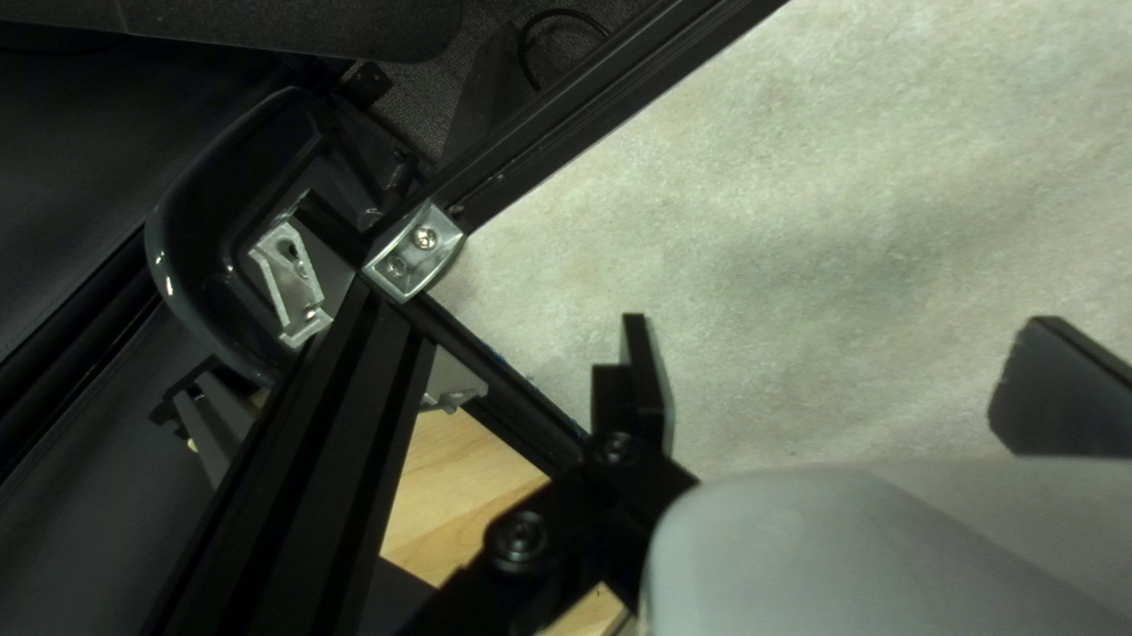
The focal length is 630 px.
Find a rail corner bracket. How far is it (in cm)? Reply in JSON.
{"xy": [416, 251], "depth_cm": 22.7}
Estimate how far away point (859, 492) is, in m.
0.077
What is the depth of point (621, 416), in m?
0.121
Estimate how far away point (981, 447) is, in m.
0.307
